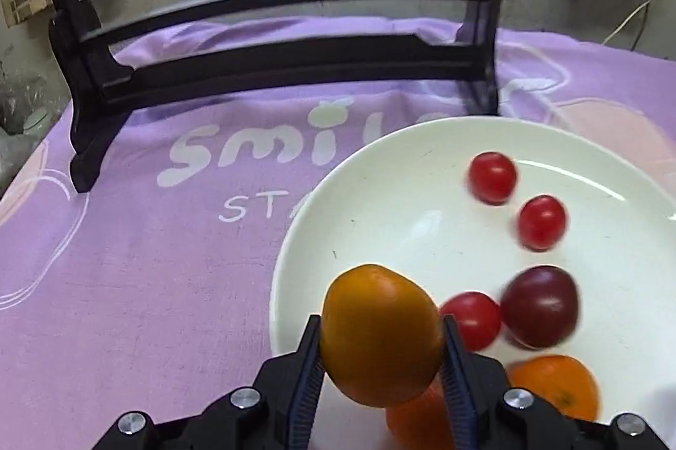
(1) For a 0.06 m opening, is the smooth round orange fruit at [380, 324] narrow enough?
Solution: yep
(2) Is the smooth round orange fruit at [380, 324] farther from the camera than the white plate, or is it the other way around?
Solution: The white plate is deeper.
